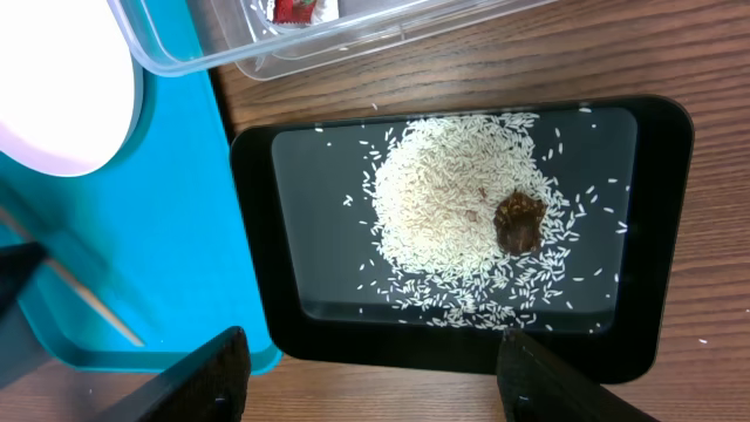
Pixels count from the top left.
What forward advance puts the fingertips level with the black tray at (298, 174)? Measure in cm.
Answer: 20.4
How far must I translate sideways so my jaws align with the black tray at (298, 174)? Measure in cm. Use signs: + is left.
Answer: 5.7
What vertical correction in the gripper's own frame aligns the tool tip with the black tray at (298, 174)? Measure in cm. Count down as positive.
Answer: 2.5
